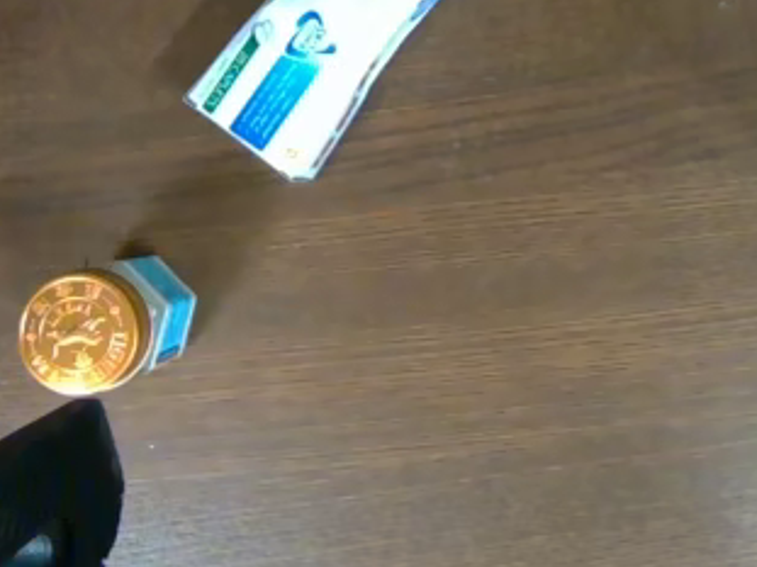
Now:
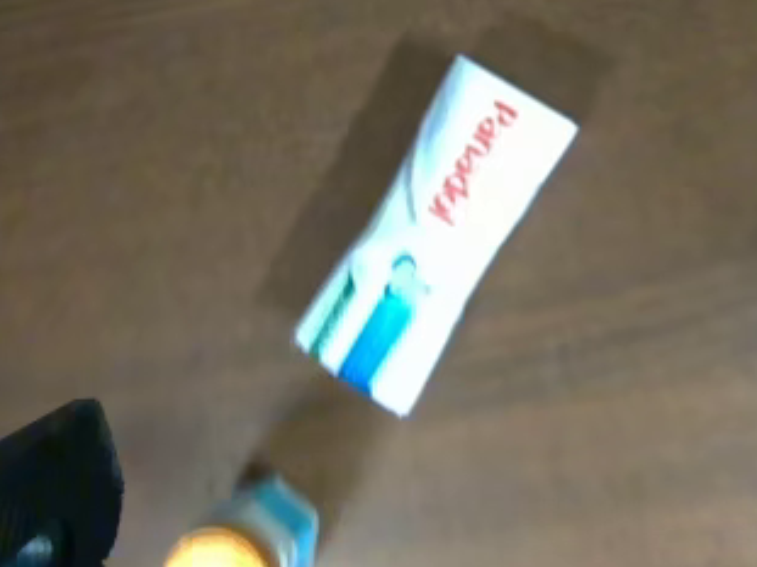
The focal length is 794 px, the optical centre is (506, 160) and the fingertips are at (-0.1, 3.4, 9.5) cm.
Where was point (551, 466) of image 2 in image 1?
[442, 259]
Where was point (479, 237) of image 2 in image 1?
out of view
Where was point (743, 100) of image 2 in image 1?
out of view
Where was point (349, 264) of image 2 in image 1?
[253, 21]
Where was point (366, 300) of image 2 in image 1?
[267, 56]
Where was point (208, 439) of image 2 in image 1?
[87, 215]
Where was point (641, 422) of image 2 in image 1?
[536, 222]
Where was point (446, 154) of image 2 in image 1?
out of view
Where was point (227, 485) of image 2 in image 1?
[104, 259]
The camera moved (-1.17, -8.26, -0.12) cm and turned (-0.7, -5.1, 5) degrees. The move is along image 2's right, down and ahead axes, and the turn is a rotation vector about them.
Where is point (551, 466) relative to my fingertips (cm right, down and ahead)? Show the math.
In image 1: (442, 259)
Lens distortion: small
Without the rotation = (442, 259) rotated by (0.7, 5.1, -5) degrees = (521, 251)
Disparity in y = 251 - 466 = -215 px
Pixels from centre = 251 - 160 = 91 px
Depth = (focal length * move down - pixels from centre * move ahead) / disparity = (794 * (-8.26) - 91 * (-0.12)) / (-215) = (-6558.44 - (-10.92)) / (-215) = -6547.52 / (-215) = 30.5 cm
Right of the camera = (x - centre x) * depth / focal length = (551 - 506) * 30.5 / 794 = 1.7 cm
Down from the camera = (y - centre y) * depth / focal length = (466 - 160) * 30.5 / 794 = 11.8 cm
Offset = (right, down, depth) - fingertips = (1.7, 11.8, 30.5) - (-0.1, 3.4, 9.5) = (1.8, 8.4, 21.0) cm
Between the fingers? no
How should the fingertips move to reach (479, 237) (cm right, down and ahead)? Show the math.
In image 1: out of view, so can't triangulate
Estimated depth ≈ 28.0 cm
Right of the camera = (x - centre x) * depth / focal length = (479 - 506) * 28.0 / 794 = -1.0 cm
Down from the camera = (y - centre y) * depth / focal length = (237 - 160) * 28.0 / 794 = 2.7 cm
Offset = (right, down, depth) - fingertips = (-1.0, 2.7, 28.0) - (-0.1, 3.4, 9.5) = (-0.9, -0.7, 18.5) cm
Between the fingers? no
